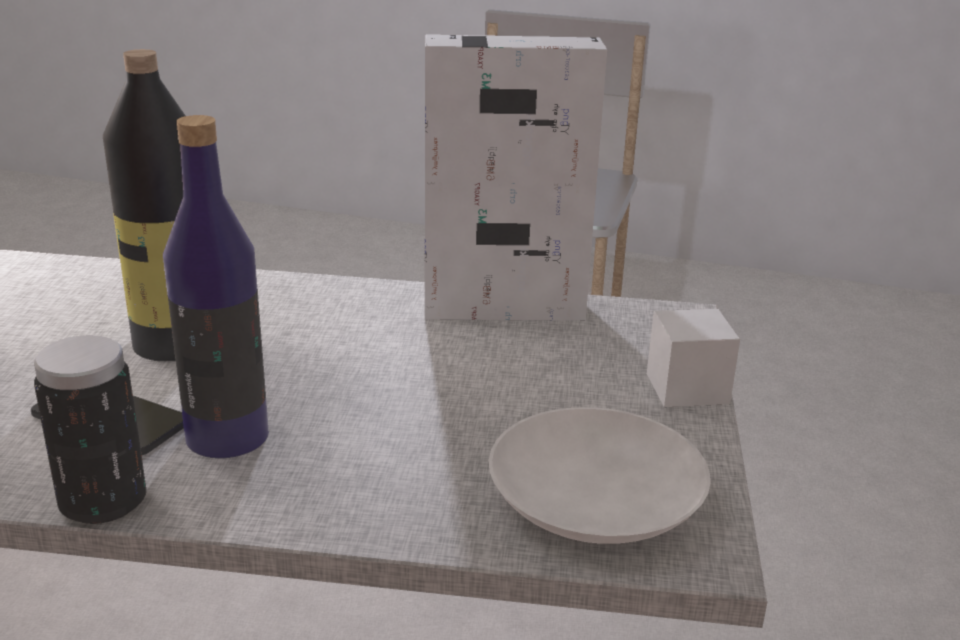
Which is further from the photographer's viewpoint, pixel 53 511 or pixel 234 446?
pixel 234 446

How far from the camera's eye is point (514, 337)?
1.175m

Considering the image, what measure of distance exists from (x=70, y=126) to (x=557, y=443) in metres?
3.412

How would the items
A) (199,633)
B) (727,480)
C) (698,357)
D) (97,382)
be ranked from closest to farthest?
(97,382) → (727,480) → (698,357) → (199,633)

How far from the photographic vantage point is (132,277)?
1.070 metres

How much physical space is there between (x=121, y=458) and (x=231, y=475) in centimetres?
11.1

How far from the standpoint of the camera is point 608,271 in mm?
3350

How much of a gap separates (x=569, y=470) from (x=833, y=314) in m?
2.381

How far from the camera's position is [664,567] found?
33.00 inches

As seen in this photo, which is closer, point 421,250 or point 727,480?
point 727,480

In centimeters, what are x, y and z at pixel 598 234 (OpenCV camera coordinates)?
(27.5, -19.9, 246.4)

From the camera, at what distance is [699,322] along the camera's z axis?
3.459ft

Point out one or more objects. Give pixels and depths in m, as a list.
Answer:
- bottle (214,307): 0.887 m

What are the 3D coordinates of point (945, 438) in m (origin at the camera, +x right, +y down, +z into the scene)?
(1.115, 0.284, 2.540)

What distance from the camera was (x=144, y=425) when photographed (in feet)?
3.230

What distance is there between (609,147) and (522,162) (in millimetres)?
2294

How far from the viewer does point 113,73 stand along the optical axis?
3.731m

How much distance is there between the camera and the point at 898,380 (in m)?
2.782
